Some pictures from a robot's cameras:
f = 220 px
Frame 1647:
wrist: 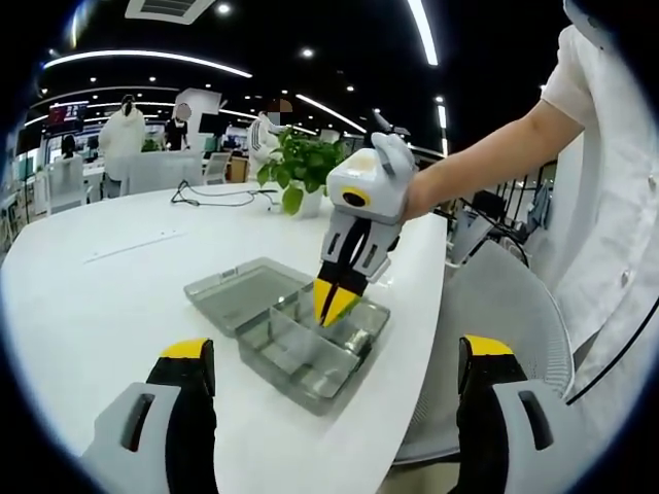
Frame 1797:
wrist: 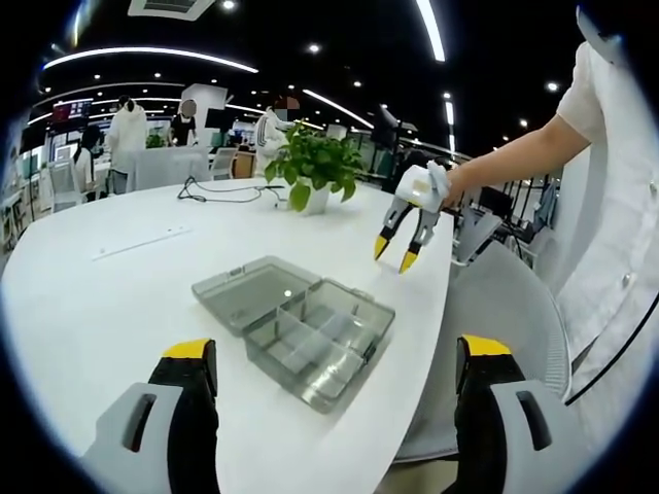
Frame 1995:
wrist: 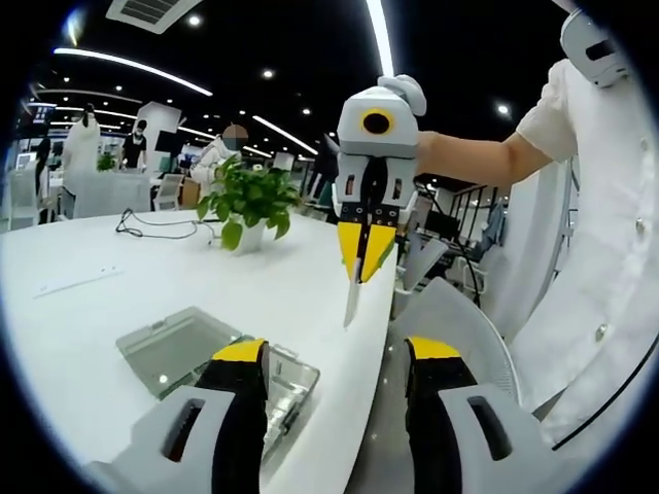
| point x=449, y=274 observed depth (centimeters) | 257.2 |
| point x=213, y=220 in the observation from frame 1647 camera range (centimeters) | 55.6 |
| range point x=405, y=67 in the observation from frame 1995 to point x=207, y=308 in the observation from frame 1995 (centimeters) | 314.0 |
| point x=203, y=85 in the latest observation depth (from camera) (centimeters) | 287.5 |
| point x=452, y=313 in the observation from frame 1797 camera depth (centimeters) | 35.4 |
